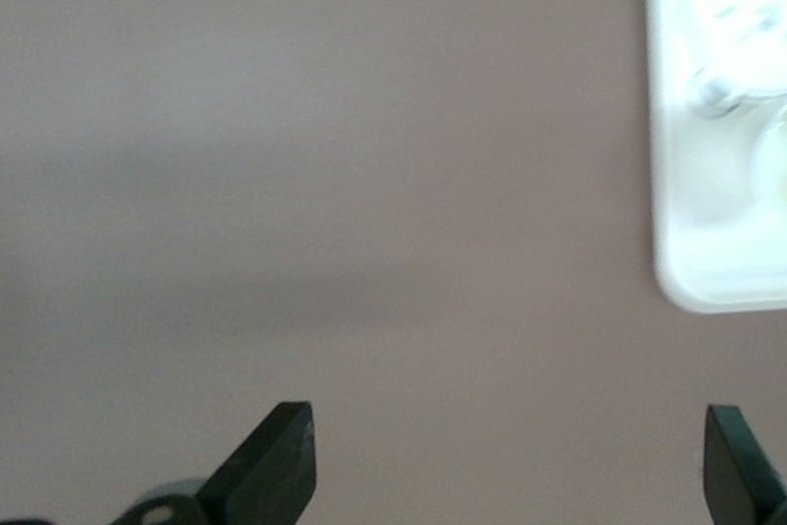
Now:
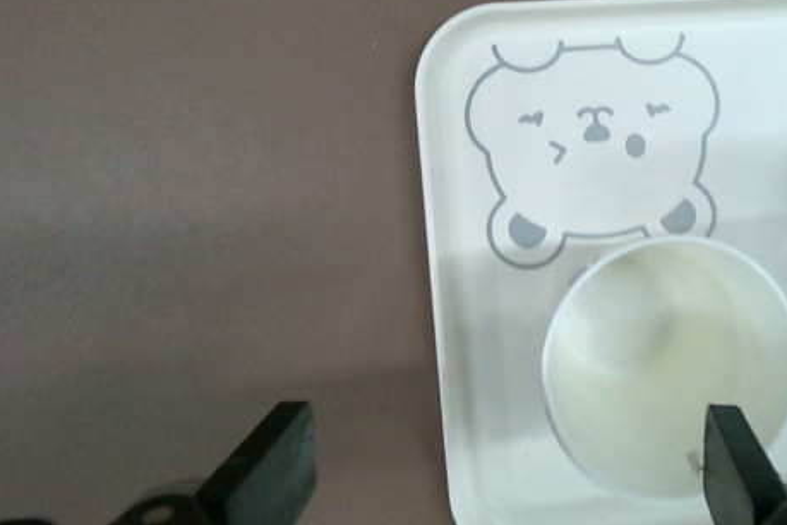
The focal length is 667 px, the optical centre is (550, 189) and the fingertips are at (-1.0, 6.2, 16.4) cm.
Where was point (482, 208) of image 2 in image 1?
[685, 76]
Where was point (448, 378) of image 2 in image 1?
[662, 189]
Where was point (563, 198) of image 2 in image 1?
[741, 69]
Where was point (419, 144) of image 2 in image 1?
[646, 31]
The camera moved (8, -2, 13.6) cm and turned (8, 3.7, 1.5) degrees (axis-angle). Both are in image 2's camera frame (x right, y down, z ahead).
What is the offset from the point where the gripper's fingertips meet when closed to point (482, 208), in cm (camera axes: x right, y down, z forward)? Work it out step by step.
In image 1: (685, 76)
Lens distortion: small
With the camera's turn undone = (685, 76) rotated by (-8, -3.7, -1.5) degrees = (637, 168)
Shift in x = 637 - 482 = 155 px
Pixels from centre = 637 - 550 = 87 px
Depth = (focal length * move right - pixels from centre * move ahead) / shift = (667 * 8 - 87 * 13.6) / 155 = (5336 - 1183.2) / 155 = 4152.8 / 155 = 26.8 cm
Right of the camera = (x - centre x) * depth / focal length = (482 - 550) * 26.8 / 667 = -2.7 cm
Down from the camera = (y - centre y) * depth / focal length = (208 - 189) * 26.8 / 667 = 0.8 cm
From the fingertips = (right, down, depth) - fingertips = (-2.7, 0.8, 26.8) - (-1.0, 6.2, 16.4) = (-1.7, -5.4, 10.4) cm
Is that point where the fingertips would close? no
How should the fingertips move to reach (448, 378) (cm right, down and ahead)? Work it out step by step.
In image 1: (662, 189)
Lens distortion: small
With the camera's turn undone = (662, 189) rotated by (-8, -3.7, -1.5) degrees = (620, 280)
Shift in x = 620 - 448 = 172 px
Pixels from centre = 620 - 550 = 70 px
Depth = (focal length * move right - pixels from centre * move ahead) / shift = (667 * 8 - 70 * 13.6) / 172 = (5336 - 952) / 172 = 4384 / 172 = 25.5 cm
Right of the camera = (x - centre x) * depth / focal length = (448 - 550) * 25.5 / 667 = -3.9 cm
Down from the camera = (y - centre y) * depth / focal length = (378 - 189) * 25.5 / 667 = 7.2 cm
From the fingertips = (right, down, depth) - fingertips = (-3.9, 7.2, 25.5) - (-1.0, 6.2, 16.4) = (-2.9, 1.0, 9.1) cm
Is that point where the fingertips would close? no
